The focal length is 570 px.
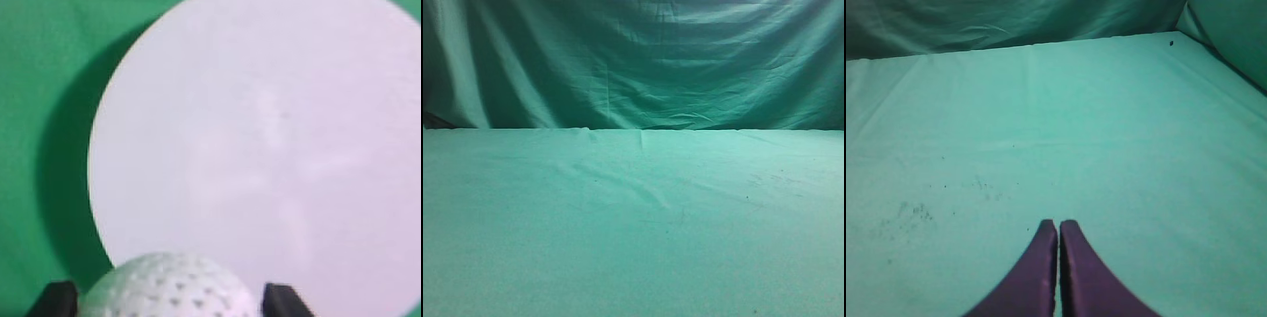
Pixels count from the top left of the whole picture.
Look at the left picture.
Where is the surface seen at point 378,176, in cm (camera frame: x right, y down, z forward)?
(5.2, 0.6, 18.2)

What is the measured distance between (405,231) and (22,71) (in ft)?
0.44

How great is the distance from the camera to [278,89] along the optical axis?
17.9 cm

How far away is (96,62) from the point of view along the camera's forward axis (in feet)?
0.62

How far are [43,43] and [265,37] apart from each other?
7.3cm

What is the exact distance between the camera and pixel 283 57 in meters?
0.18

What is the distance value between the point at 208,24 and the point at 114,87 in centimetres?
3.4

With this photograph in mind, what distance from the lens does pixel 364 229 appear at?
18.3 cm

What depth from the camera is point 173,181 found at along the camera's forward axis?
0.588 ft

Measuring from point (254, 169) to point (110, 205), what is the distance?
4.7 centimetres

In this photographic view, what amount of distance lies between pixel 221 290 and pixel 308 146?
0.298ft

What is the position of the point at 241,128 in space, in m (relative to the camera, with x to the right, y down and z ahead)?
(0.009, -0.009, 0.180)

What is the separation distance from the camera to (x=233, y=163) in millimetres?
181

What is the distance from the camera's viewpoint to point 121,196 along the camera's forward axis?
178 millimetres

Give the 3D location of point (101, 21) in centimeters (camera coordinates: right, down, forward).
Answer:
(-3.6, -4.5, 18.8)

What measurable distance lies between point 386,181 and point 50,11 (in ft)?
0.40

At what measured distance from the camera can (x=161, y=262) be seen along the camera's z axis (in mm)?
103

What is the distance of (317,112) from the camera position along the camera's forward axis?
180 mm
